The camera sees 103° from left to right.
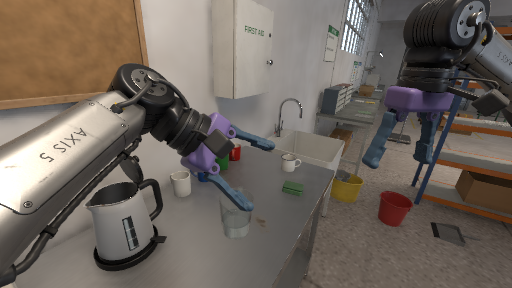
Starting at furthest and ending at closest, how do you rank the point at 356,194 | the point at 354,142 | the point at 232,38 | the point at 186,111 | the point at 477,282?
the point at 354,142 > the point at 356,194 > the point at 477,282 > the point at 232,38 > the point at 186,111

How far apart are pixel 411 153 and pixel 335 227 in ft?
9.680

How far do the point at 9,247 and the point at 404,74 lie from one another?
17.74 inches

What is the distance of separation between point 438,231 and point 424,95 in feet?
8.304

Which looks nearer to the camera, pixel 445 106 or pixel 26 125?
pixel 445 106

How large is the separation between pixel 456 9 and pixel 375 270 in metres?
1.934

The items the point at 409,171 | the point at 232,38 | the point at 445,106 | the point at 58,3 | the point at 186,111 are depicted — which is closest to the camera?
the point at 186,111

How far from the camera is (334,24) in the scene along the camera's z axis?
2842mm

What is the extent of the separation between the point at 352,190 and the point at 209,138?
2.461 metres

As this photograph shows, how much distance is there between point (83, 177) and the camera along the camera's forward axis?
0.164 metres

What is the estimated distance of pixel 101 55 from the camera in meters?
0.646

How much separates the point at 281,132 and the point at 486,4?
5.727ft

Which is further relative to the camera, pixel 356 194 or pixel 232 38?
pixel 356 194

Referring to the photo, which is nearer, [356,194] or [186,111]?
[186,111]

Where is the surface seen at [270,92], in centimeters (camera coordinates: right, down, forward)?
(12.0, -42.5, 170.3)

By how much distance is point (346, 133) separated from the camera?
3587mm

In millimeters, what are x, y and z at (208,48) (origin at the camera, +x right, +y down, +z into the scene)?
(-237, -477, 1032)

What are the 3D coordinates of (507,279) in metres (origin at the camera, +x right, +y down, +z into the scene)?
(1.963, 1.057, 1.611)

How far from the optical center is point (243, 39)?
1.006 m

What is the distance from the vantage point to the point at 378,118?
21.354 feet

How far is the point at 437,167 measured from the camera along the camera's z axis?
3.416 metres

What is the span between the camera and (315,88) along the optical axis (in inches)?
109.24

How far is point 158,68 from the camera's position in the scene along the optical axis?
0.834 metres
